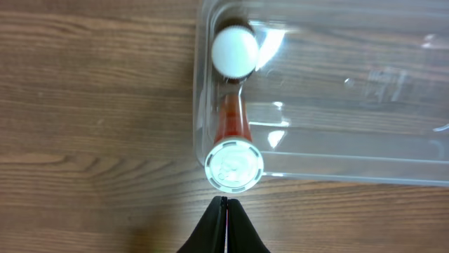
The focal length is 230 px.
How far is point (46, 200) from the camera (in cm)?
30.5
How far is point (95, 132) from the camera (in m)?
0.273
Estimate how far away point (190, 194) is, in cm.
30.2
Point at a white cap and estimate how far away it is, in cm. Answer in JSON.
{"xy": [234, 46], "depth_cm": 13.3}
